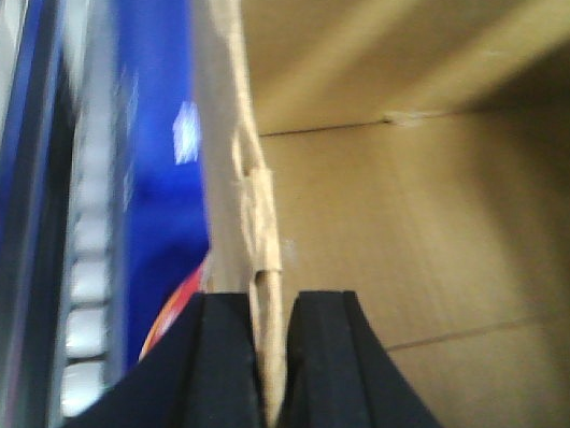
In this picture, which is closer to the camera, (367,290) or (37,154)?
(367,290)

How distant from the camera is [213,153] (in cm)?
12.1

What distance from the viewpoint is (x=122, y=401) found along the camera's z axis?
0.074m

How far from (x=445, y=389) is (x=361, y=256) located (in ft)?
0.279

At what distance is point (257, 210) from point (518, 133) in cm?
34.5

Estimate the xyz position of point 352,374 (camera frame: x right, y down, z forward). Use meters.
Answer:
(0.010, 0.024, 0.084)

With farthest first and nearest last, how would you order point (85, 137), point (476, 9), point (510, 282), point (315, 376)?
point (85, 137) → point (510, 282) → point (476, 9) → point (315, 376)

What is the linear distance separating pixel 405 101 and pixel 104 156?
238 mm

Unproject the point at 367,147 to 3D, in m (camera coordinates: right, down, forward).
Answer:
(0.056, -0.045, 0.362)

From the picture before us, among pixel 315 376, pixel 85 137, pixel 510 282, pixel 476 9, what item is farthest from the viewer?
pixel 85 137

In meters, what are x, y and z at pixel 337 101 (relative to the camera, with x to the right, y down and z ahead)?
(0.033, -0.071, 0.332)

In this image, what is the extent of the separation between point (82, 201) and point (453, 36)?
0.286 metres

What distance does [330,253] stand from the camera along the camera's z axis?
32.9 cm

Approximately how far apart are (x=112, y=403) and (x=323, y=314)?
0.128 ft

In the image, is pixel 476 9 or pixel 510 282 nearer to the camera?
pixel 476 9

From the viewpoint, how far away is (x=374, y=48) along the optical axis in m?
0.293

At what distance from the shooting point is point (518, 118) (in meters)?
0.394

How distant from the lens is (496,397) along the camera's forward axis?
1.016 feet

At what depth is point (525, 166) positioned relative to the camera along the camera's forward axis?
1.244 ft

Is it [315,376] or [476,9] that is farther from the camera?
[476,9]

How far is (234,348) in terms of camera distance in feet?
0.293

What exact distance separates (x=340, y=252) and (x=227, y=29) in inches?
9.43

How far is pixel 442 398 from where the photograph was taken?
0.303 meters
